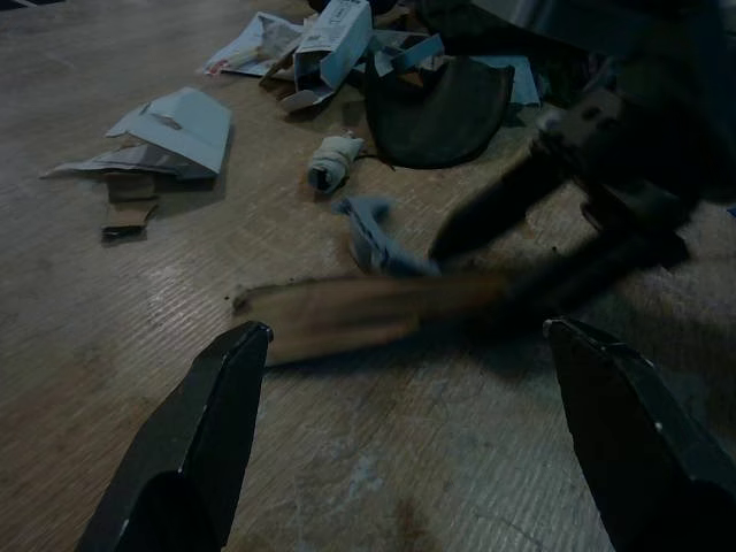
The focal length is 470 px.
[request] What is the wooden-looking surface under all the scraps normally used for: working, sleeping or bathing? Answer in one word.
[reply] Working
[request] Depth-wise, the spot at pixel 365,513 or the spot at pixel 83,171: which comes first?
[reply] spot at pixel 365,513
[request] camera distance: the greyish-blue curled scrap at 370,234 less than the spot at pixel 190,190? Yes or no?
[reply] Yes
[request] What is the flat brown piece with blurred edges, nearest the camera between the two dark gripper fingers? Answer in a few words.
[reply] A piece of cardboard, it seems
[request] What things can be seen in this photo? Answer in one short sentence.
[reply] Dark robot grippers, cardboard pieces, paper scraps, a small box, a rolled-up bundle and a dark rounded flat piece lie on or above a wooden surface.
